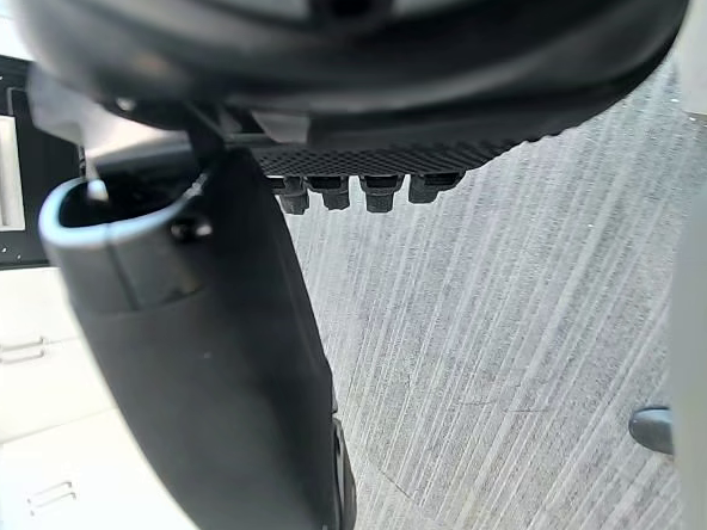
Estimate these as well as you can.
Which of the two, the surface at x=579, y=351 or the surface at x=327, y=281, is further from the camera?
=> the surface at x=327, y=281
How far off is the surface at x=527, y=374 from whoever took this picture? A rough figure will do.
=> 64 cm
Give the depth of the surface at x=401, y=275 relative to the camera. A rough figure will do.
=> 80 cm
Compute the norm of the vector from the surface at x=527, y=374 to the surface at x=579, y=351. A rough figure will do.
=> 10 cm
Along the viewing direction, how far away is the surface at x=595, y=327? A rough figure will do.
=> 56 cm
